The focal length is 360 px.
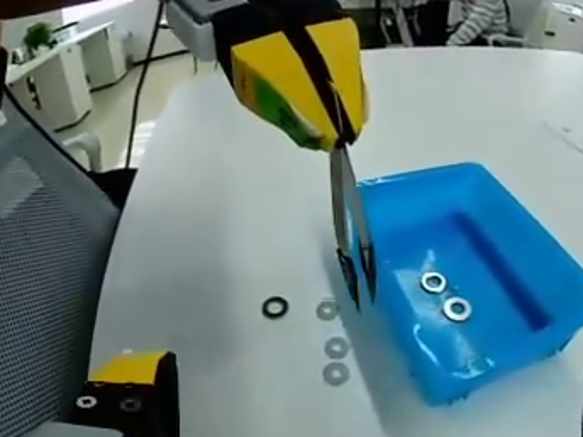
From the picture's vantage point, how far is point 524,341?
14.5 centimetres

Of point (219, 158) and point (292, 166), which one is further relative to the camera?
point (219, 158)

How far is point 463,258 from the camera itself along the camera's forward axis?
0.257m

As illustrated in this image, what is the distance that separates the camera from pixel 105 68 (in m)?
3.426

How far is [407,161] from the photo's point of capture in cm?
37.6

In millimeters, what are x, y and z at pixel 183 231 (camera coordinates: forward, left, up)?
(334, 104, -13)

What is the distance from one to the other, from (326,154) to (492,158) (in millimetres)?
195

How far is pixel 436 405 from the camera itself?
0.177 m

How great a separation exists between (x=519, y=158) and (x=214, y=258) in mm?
354

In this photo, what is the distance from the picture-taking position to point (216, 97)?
60.4 centimetres

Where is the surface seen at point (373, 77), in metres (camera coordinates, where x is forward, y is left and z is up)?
(0.605, -0.141, 0.259)

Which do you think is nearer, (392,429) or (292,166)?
(392,429)

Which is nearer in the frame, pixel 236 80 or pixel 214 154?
pixel 236 80

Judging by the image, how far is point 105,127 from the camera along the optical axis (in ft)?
8.435

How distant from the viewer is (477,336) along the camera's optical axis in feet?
0.667

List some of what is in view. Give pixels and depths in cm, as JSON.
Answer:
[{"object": "tweezers", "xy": [341, 209], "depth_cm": 13.8}, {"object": "blue container", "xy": [561, 287], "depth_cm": 18.0}]

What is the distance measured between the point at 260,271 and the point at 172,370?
0.576 feet

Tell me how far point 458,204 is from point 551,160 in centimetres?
18.5
